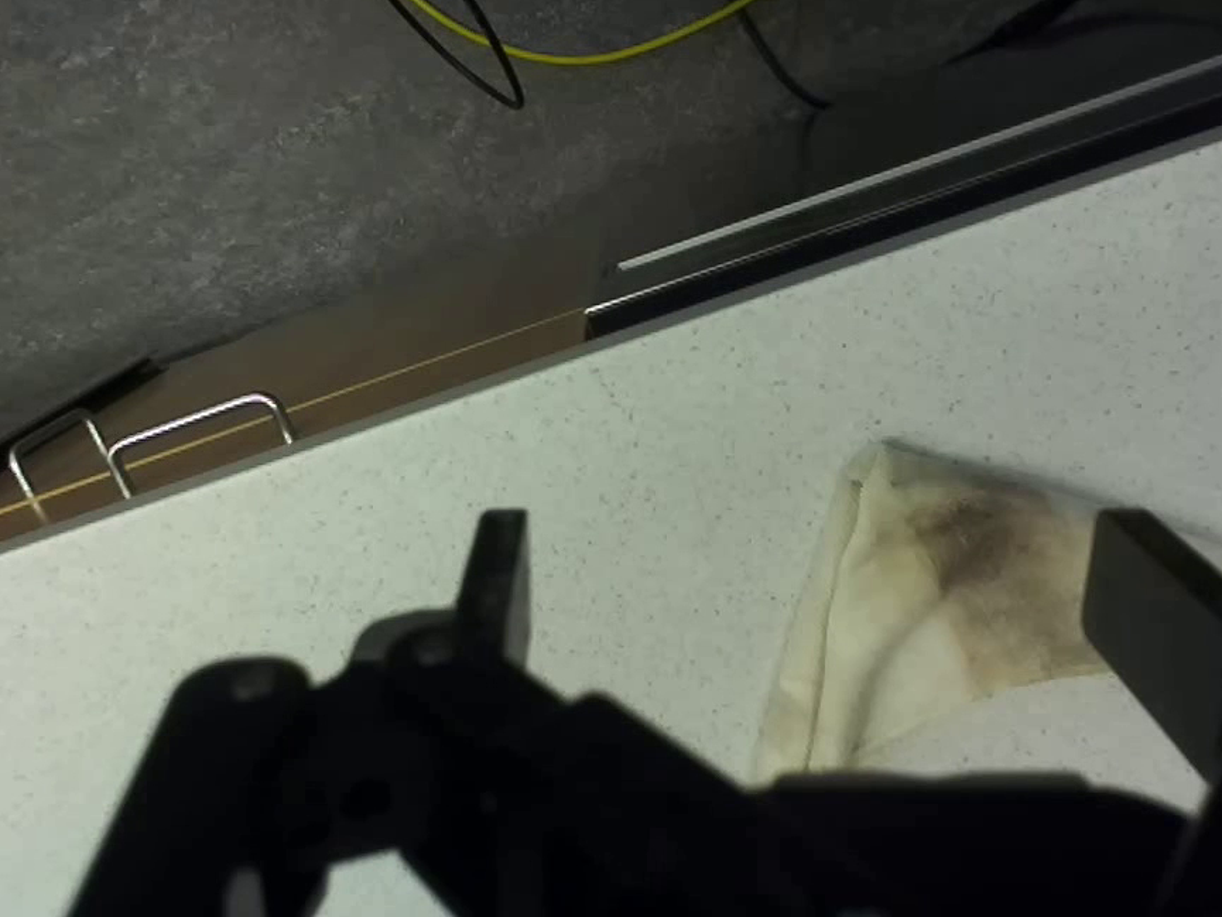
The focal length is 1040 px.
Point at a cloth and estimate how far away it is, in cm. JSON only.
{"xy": [934, 625], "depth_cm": 46.2}
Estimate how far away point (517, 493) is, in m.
0.475
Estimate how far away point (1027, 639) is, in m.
0.459
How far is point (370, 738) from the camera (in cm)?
11.2
